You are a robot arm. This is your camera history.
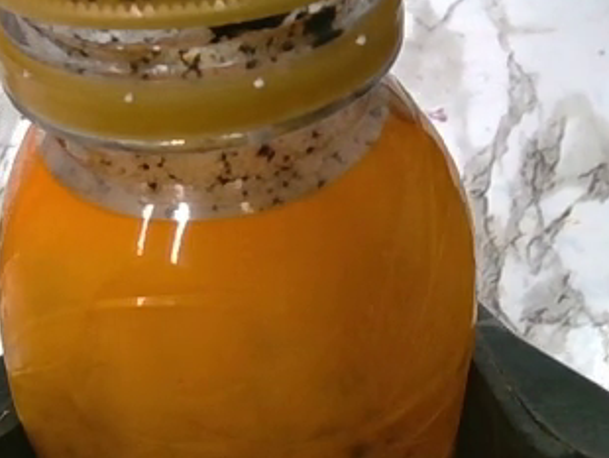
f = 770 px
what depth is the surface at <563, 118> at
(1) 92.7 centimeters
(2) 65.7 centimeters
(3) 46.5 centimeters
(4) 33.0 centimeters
(4) 33.0 centimeters

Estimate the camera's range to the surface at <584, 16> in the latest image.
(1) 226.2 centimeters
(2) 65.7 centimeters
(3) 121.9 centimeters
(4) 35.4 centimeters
(4) 35.4 centimeters

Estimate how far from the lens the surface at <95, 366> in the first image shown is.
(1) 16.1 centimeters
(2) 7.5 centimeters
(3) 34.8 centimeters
(2) 7.5 centimeters

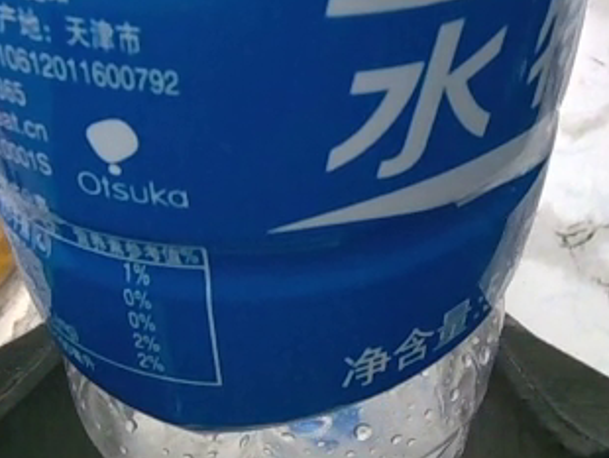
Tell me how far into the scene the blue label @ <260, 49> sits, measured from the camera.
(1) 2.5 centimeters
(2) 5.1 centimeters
(2) 5.1 centimeters

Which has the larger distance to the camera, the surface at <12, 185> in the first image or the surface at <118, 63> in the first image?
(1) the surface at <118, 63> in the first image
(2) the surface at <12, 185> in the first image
(2) the surface at <12, 185> in the first image

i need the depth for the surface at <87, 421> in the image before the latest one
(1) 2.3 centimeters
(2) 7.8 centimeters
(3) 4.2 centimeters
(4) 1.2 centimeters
(2) 7.8 centimeters

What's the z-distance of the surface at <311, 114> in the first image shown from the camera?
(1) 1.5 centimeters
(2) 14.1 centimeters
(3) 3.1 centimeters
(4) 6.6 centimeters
(4) 6.6 centimeters

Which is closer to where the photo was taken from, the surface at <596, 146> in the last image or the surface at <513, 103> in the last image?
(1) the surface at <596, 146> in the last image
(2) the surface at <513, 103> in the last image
(2) the surface at <513, 103> in the last image

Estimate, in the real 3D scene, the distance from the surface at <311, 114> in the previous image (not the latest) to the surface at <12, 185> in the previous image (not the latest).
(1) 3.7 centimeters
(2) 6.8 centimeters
(1) 3.7 centimeters

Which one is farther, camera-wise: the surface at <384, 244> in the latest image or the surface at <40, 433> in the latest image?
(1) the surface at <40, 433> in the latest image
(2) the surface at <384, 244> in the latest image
(1) the surface at <40, 433> in the latest image

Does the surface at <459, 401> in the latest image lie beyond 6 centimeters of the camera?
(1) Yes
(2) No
(1) Yes

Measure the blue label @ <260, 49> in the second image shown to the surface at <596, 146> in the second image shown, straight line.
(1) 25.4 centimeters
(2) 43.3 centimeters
(1) 25.4 centimeters

